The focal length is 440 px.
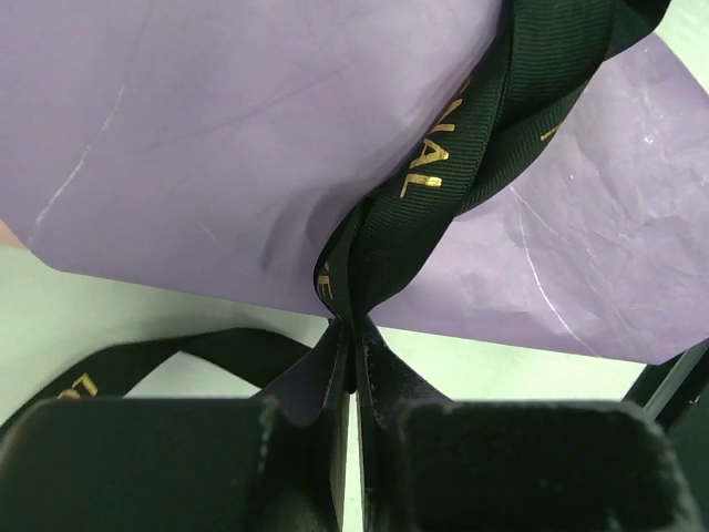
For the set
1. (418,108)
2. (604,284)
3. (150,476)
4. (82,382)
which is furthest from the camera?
(82,382)

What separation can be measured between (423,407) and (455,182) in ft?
0.315

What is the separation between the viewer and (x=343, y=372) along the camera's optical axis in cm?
9.4

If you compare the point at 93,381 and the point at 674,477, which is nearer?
the point at 674,477

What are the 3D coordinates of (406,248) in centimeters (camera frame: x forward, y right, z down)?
(12.7, 1.4, -0.7)

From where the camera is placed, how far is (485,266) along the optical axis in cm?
13.9

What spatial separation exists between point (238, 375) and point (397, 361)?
9.9cm

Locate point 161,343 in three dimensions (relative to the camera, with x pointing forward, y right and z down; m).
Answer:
(0.180, -0.081, 0.029)

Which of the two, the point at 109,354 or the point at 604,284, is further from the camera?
the point at 109,354

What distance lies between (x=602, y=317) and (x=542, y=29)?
99mm

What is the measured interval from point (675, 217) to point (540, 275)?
0.157 feet

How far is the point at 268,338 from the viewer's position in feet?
0.597

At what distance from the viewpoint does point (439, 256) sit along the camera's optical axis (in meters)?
0.135

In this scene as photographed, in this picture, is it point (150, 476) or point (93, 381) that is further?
point (93, 381)

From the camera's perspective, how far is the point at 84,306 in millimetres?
175

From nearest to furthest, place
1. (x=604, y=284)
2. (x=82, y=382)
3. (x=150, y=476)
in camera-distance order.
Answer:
(x=150, y=476) → (x=604, y=284) → (x=82, y=382)

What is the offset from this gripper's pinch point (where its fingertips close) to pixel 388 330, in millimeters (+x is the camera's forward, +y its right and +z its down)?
(46, 16, 9)

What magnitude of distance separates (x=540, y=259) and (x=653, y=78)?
0.061m

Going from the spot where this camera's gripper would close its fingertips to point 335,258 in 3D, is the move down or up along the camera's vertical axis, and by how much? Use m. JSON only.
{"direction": "up", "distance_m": 0.021}

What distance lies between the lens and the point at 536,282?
0.473 ft

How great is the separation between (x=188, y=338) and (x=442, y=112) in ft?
0.438

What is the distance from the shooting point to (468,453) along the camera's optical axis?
0.031m

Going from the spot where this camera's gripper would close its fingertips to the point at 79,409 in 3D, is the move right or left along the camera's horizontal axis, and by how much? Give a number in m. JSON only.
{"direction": "left", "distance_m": 0.020}

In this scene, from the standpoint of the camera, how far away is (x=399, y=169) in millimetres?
127

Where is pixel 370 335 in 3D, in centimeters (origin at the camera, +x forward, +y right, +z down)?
(11.7, 0.4, 1.7)

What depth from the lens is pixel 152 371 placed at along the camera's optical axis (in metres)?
0.174

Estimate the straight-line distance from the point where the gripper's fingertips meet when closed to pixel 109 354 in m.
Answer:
0.105
